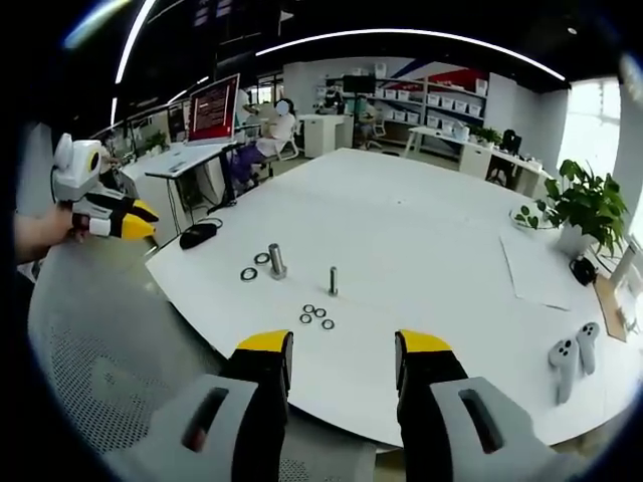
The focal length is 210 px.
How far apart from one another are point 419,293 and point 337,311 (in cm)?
15.1

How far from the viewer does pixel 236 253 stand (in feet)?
1.419

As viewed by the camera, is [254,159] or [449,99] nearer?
[254,159]

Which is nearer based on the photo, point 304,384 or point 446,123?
point 304,384

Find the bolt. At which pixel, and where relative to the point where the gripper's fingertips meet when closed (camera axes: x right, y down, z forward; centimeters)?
[276,261], offset (-11.6, -1.7, 23.3)

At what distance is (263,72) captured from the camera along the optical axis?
4.765 m

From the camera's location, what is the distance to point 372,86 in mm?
3115

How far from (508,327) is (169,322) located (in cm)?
62.4

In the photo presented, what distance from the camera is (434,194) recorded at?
0.706 meters

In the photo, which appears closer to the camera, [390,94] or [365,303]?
[365,303]

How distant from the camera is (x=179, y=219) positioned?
172.6 cm

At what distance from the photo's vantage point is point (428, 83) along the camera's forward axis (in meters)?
3.714

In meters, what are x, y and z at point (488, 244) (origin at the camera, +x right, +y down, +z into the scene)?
(0.412, 0.013, 0.469)

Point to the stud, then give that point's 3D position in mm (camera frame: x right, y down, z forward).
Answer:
(333,280), at (-5, 65, 333)

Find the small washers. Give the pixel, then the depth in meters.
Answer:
(318,313), 0.321 meters

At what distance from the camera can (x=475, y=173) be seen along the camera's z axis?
2333mm

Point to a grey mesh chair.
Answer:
(111,372)

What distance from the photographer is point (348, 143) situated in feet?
12.966

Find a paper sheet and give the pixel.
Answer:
(538, 271)

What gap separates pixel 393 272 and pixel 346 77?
4.215 metres

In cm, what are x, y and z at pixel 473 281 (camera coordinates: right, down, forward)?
(28.3, 8.6, 36.8)

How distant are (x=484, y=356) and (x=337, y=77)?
6.403 m
